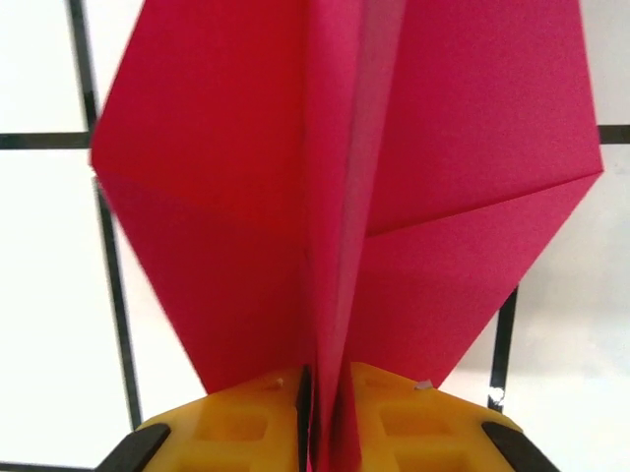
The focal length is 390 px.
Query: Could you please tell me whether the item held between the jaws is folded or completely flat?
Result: Folded
Query: i need the depth for the surface at (x=74, y=42)
(Unit: millimeters) A rough figure will do. Answer in a sentence.
Result: The z-distance from the camera to the surface at (x=74, y=42) is 88 mm.
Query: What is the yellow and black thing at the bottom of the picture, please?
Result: The gripper's fingers
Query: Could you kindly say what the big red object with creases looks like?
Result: A folded paper plane
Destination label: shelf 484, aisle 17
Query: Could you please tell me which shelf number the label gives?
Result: Shelf 484
